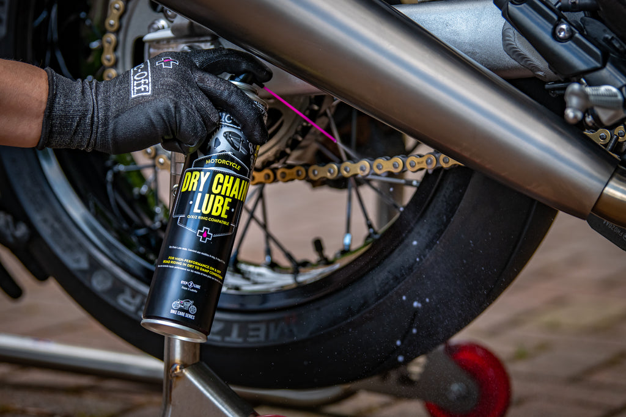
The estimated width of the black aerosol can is 64 mm.
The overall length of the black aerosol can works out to 249 mm.
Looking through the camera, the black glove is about 983 mm away.
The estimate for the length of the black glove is 220 mm.
